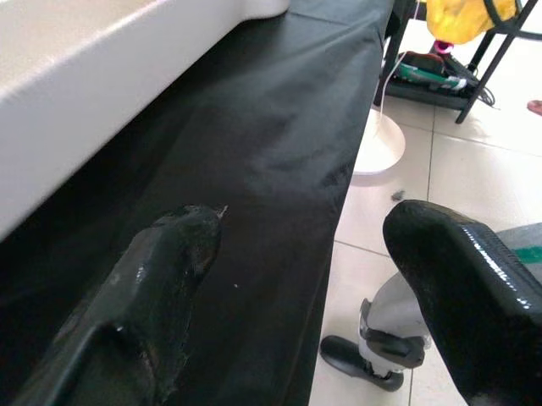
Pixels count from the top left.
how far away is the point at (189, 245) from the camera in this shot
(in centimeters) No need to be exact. approximately 8 centimeters
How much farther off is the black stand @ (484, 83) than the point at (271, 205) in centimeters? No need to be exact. approximately 80 centimeters
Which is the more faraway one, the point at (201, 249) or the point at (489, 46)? the point at (489, 46)
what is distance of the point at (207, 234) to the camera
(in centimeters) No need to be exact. approximately 9 centimeters
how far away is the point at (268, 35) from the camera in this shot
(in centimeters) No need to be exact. approximately 23 centimeters
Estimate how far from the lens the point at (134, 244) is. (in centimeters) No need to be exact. approximately 7 centimeters
